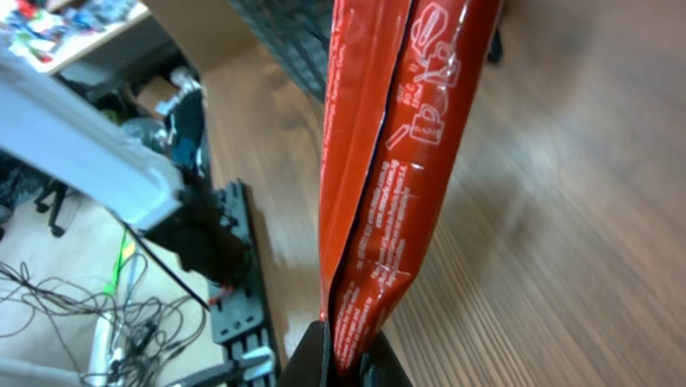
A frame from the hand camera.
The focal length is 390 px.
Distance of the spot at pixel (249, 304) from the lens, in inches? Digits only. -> 17.8
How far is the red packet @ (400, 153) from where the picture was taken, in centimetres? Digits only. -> 6.6
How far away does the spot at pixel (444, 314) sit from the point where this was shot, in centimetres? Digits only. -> 38.1
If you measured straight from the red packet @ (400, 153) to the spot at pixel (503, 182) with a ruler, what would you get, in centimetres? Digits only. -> 40.7
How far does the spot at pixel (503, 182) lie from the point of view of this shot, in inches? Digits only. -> 17.1
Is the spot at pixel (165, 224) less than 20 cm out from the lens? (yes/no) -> no
